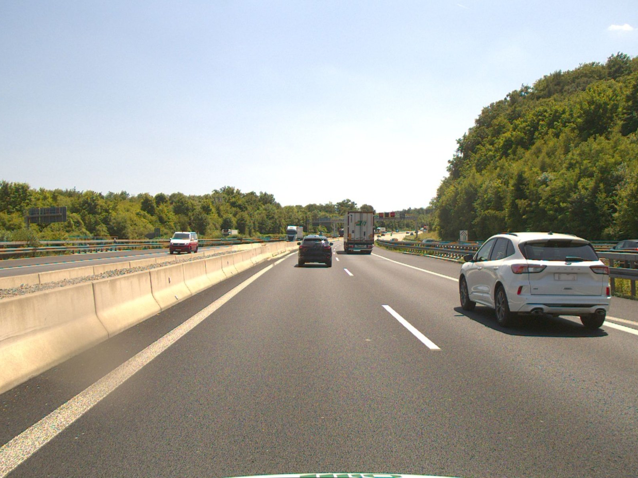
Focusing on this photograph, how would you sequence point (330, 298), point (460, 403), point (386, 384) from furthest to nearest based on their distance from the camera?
point (330, 298) > point (386, 384) > point (460, 403)

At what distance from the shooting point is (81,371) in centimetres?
728

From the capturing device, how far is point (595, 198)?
70.9m

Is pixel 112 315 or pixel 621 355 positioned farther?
pixel 112 315

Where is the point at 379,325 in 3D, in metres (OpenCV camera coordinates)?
(1.07, 1.47, 11.46)

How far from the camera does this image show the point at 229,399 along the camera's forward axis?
20.2 feet

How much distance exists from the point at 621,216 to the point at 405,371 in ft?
205

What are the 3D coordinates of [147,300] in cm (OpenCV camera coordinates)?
(-331, 114, 1241)

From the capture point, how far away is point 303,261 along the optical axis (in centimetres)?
3293

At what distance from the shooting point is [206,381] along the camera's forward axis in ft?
22.4

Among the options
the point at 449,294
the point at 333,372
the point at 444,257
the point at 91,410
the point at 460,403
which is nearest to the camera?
the point at 91,410

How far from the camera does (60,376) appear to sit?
275 inches

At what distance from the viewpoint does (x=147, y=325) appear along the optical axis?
11174mm

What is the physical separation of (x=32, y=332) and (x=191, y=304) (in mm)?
7600

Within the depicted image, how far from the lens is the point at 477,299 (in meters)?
13.3

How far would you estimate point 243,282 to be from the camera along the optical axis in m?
21.9

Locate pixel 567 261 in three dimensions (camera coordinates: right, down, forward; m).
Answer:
(3.80, 0.33, 9.85)

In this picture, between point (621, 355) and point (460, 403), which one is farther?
point (621, 355)

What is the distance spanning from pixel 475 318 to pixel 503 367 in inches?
190

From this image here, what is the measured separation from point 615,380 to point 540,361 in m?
1.19

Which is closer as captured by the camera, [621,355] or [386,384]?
[386,384]

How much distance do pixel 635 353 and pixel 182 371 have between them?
611 cm

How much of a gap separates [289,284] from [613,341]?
12.6 metres
